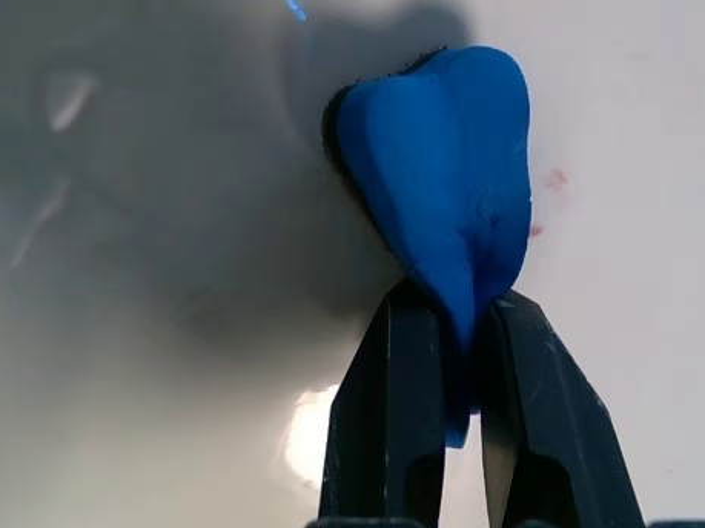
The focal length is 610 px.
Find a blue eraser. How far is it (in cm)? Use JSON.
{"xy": [430, 135], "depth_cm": 10.3}
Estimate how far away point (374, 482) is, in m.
0.075
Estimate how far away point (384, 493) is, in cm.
7.4
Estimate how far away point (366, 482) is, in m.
0.076
